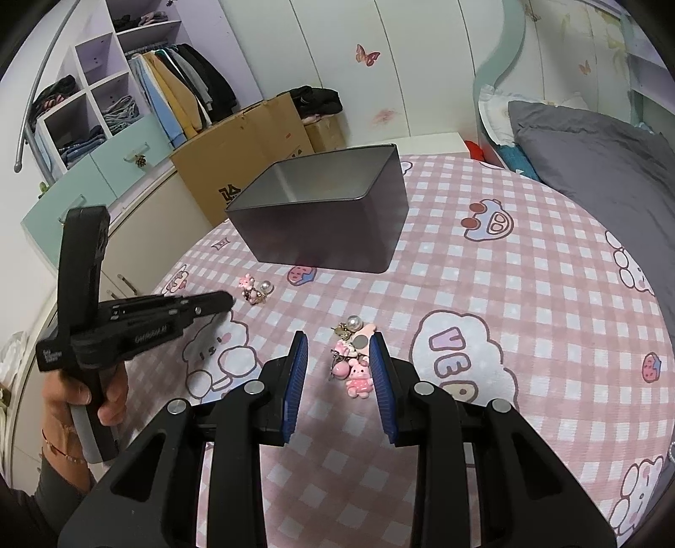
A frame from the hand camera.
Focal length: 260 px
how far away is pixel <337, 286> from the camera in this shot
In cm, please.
That's 20.4 cm.

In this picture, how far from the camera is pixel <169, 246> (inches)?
It's about 34.4 in away.

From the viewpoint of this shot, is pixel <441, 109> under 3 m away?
yes

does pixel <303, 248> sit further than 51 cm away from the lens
no

